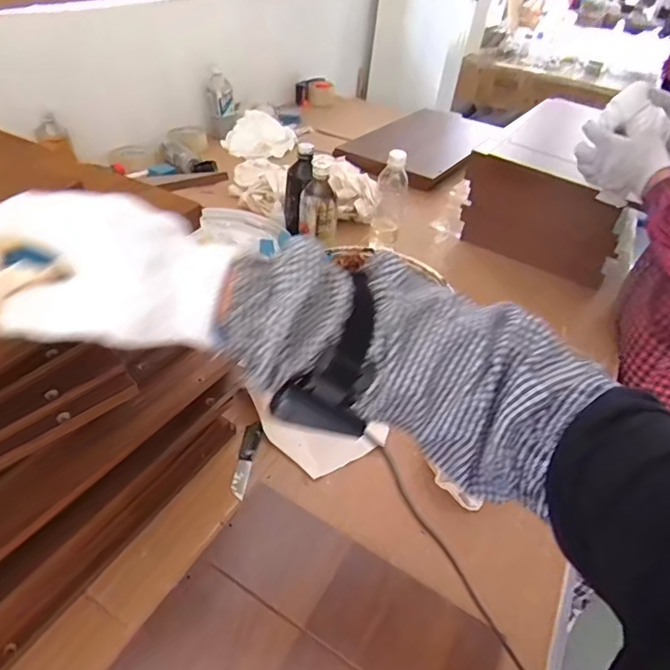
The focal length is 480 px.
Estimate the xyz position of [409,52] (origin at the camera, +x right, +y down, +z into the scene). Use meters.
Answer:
(0.343, -1.303, 2.198)

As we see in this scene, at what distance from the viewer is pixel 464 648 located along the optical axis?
450mm

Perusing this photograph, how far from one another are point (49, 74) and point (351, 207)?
0.857 metres

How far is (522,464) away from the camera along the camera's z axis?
279mm

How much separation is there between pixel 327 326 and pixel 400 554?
1.280ft

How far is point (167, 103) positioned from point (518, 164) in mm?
1030

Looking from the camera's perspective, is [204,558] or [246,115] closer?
[204,558]

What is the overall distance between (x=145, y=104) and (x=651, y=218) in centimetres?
129.9

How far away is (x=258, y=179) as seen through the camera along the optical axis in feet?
3.651

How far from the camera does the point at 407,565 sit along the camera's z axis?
21.79 inches

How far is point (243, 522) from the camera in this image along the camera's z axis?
20.47 inches

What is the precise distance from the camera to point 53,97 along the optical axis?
1.238 metres

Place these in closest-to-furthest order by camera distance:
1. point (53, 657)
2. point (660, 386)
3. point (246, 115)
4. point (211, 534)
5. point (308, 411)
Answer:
point (308, 411)
point (53, 657)
point (211, 534)
point (660, 386)
point (246, 115)

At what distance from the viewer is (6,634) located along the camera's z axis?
0.425 m

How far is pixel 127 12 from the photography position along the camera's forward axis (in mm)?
1237

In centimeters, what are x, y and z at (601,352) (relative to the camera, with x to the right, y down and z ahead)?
(48.4, 3.2, 86.5)

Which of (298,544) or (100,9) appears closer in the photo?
(298,544)

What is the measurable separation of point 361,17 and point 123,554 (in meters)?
2.319

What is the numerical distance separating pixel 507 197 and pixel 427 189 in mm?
331

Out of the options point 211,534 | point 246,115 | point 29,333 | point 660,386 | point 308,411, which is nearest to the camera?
point 29,333

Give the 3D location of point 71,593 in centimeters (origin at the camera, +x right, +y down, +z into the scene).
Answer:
(-25.8, 25.3, 46.7)

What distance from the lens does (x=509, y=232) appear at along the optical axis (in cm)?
101.9

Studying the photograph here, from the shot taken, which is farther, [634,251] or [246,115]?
[246,115]
